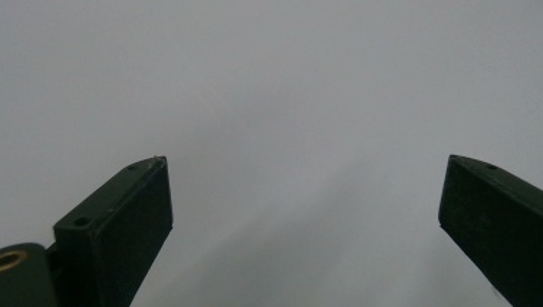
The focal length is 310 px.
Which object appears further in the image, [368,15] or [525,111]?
[368,15]

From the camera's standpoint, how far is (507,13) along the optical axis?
0.23 meters

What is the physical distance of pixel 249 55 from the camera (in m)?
0.21

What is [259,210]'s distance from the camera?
0.474 ft

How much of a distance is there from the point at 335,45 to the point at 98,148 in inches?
6.29

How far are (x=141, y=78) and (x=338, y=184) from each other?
5.46 inches

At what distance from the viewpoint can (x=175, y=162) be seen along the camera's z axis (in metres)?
0.16

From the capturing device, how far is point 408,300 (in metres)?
0.12

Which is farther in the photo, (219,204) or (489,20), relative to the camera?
(489,20)

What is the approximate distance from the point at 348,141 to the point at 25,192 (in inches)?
6.46

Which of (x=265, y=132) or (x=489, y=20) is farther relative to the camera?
(x=489, y=20)

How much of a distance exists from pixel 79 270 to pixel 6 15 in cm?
27.9

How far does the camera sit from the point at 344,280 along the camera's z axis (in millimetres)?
126

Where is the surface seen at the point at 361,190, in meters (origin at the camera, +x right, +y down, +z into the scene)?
(0.043, 0.017, 0.149)

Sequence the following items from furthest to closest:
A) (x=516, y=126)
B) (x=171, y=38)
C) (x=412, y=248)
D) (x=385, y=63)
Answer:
(x=171, y=38) > (x=385, y=63) > (x=516, y=126) > (x=412, y=248)

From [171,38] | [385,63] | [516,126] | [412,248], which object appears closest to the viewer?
[412,248]

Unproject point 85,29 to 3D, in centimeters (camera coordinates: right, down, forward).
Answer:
(-13.7, -9.2, 22.8)

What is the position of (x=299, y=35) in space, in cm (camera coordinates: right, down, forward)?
(2.0, -8.3, 21.8)

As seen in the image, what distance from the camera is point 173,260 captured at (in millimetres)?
132

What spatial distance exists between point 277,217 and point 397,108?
0.311 feet

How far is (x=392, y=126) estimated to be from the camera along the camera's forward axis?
17.0 cm

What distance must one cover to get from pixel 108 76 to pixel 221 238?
0.441ft

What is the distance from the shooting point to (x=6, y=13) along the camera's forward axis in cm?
24.2
